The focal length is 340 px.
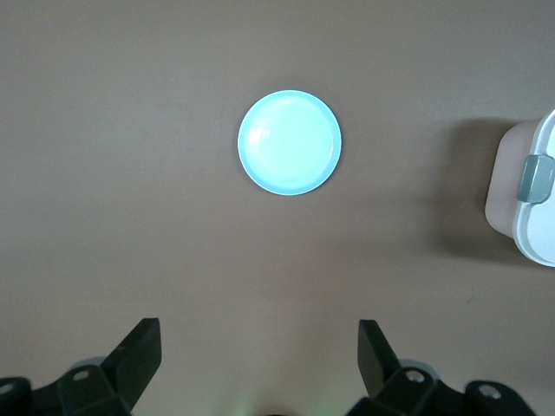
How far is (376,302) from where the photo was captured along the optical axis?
2.161 feet

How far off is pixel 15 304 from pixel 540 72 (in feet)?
3.643

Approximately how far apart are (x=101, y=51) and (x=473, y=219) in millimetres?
756

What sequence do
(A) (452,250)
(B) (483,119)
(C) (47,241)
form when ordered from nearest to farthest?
(B) (483,119) < (A) (452,250) < (C) (47,241)

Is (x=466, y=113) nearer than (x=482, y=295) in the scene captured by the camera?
Yes

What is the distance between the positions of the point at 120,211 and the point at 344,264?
1.486ft

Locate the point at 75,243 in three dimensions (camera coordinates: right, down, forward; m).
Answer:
(-0.417, 0.066, 0.678)

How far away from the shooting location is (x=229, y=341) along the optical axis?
691 mm

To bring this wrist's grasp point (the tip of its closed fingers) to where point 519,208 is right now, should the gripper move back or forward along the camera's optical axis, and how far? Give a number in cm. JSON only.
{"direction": "forward", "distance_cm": 30.8}

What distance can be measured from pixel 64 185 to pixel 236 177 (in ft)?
1.130

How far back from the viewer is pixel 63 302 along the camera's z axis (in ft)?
2.298

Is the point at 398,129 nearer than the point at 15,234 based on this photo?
Yes

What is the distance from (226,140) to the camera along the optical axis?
24.65 inches

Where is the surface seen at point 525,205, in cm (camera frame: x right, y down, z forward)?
(34.3, -0.8, 46.7)

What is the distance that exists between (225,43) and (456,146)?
0.455 meters

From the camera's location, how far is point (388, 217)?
0.631 meters

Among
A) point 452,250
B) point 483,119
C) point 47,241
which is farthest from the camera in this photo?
point 47,241

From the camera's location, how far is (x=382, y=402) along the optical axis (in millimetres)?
87

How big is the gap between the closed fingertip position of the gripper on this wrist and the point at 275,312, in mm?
530

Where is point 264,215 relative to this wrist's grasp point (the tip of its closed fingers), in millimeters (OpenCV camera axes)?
(-19, -55, 480)

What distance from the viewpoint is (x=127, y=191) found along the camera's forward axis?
0.653 m

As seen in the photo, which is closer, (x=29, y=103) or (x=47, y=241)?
(x=29, y=103)

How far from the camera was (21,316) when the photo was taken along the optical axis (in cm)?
71.2

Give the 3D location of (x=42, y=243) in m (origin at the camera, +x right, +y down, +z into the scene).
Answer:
(-0.488, 0.064, 0.682)

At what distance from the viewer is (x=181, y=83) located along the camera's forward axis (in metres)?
0.614

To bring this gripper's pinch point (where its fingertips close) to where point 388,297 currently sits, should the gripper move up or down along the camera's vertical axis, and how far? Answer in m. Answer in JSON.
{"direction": "down", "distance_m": 0.106}

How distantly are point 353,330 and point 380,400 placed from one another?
624 millimetres
